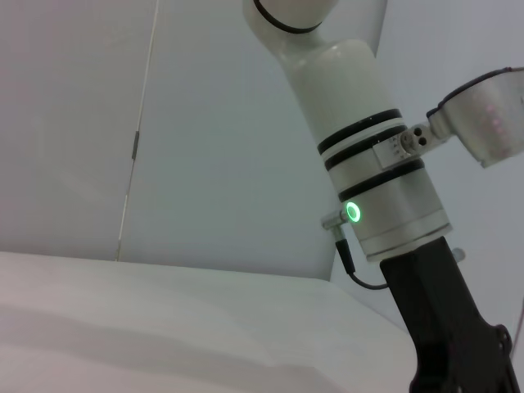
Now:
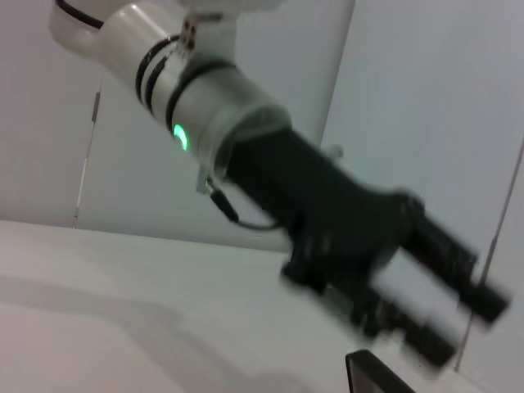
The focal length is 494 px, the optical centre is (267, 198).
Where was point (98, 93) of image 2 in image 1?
[137, 132]
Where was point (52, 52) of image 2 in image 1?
[95, 95]
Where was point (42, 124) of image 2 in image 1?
[87, 162]
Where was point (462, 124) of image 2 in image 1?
hidden
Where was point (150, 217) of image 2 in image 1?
[188, 247]
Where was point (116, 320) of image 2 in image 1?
[162, 351]
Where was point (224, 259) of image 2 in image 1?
[261, 287]
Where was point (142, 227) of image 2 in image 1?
[180, 257]
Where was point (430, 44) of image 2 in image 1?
[458, 71]
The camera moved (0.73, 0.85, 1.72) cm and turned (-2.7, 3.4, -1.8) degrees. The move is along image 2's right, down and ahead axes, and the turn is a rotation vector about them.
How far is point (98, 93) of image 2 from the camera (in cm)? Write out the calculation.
Match in image 1: (137, 132)
Lens distortion: small
Corrected for the turn = (137, 132) rotated by (2.7, -3.4, 1.8) degrees = (107, 102)
Parallax in x = 107 - 98 = 9 px, too small to triangulate
Estimated depth ≈ 74.0 cm
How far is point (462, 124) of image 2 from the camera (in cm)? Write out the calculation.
Match in image 1: hidden, so can't triangulate
Estimated depth ≈ 63.9 cm
